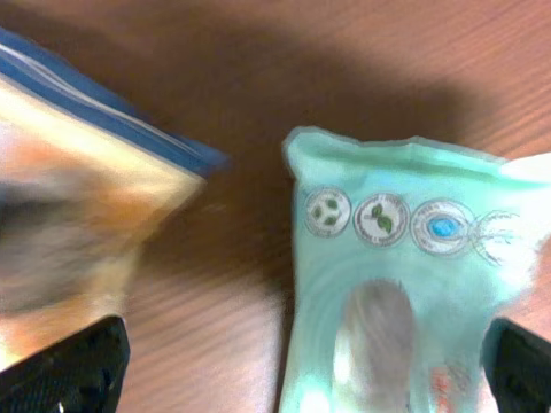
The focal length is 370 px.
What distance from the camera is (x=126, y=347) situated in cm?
10.1

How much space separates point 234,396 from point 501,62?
0.494ft

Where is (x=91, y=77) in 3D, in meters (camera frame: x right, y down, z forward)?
(-0.059, -0.042, 0.124)

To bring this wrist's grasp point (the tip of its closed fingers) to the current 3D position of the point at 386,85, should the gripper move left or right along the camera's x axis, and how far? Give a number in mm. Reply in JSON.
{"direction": "right", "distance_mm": 32}

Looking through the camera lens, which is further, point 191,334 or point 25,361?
point 191,334

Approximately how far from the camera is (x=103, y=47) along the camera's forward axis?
4.84 inches

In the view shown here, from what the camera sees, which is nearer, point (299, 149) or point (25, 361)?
point (25, 361)

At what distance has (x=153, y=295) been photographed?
5.19 inches

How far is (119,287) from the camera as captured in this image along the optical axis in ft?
0.43

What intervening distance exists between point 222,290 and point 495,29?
0.13 meters

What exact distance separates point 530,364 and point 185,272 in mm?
102

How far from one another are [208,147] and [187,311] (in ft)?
0.19

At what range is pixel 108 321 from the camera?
3.63 inches

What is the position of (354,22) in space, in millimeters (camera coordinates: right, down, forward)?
(27, -62, 123)

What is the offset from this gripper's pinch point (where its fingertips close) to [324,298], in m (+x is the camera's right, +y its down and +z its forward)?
(0.008, -0.007, 0.012)

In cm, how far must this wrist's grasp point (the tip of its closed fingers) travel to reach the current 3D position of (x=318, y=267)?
2.2

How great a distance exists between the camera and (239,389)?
0.14 metres

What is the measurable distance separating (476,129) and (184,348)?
128 millimetres

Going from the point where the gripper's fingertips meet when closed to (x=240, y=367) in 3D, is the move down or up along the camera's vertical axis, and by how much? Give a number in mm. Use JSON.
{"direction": "down", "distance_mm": 24}

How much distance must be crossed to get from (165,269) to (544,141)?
140 mm

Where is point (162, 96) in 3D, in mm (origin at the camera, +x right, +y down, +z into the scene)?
(-37, -36, 125)

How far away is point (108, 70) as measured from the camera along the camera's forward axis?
12.4 centimetres

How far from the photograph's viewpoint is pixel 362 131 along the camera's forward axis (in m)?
0.13

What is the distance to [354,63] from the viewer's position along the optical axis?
124 millimetres
